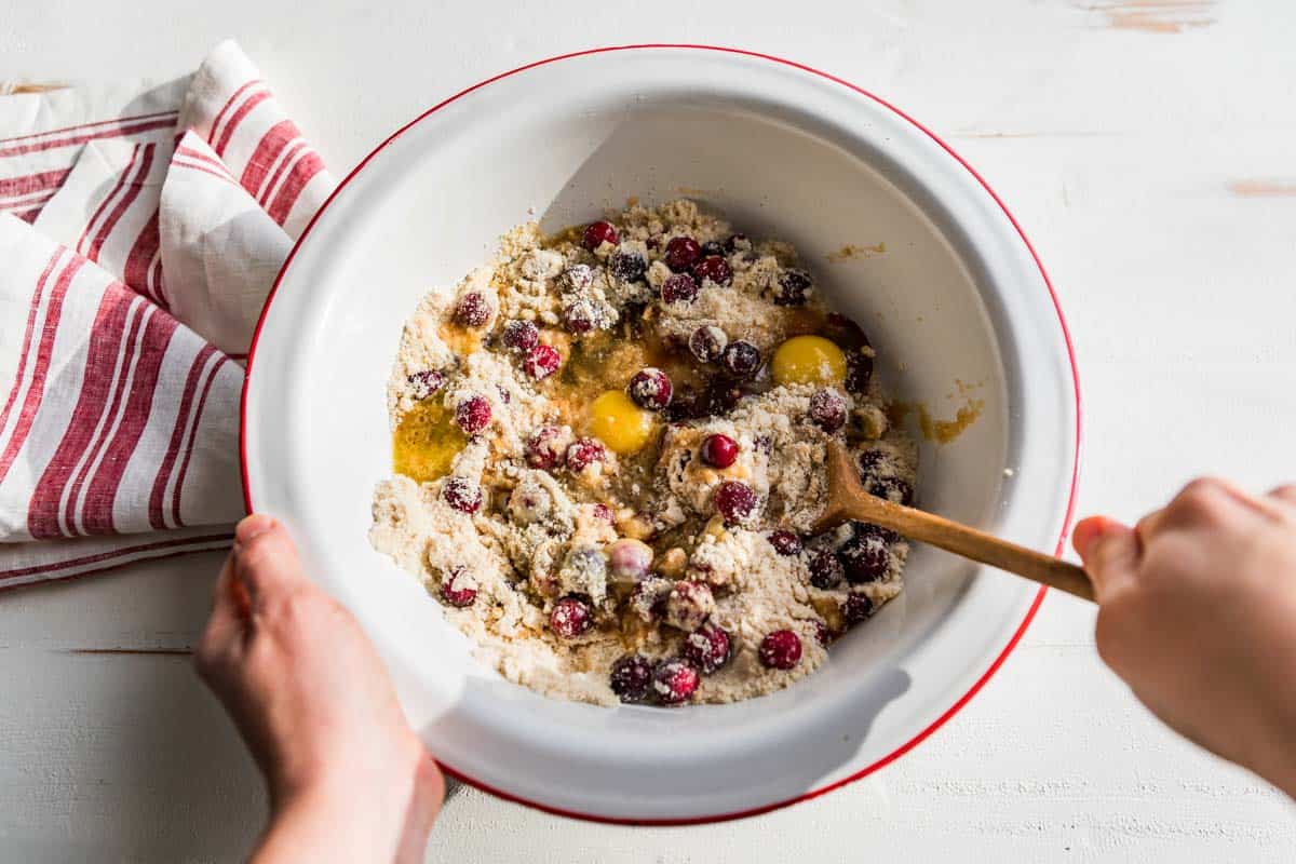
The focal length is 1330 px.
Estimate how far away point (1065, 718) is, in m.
0.696
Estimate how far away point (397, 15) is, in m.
0.797
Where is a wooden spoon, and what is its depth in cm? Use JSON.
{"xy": [940, 530], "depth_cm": 59.1}
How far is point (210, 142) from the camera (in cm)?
75.0
